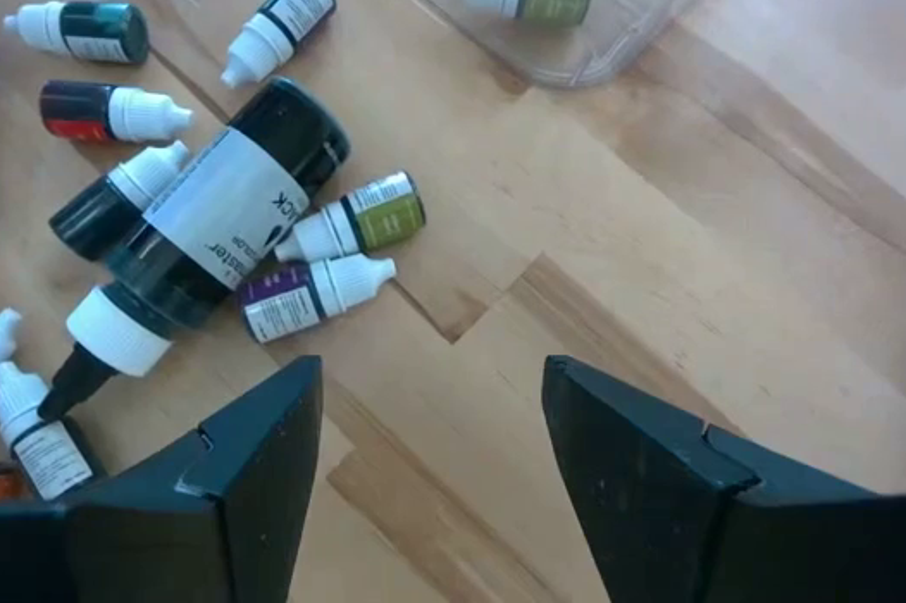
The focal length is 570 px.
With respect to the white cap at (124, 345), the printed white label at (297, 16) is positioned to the right in the frame.
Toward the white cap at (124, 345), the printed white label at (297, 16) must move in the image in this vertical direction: down.
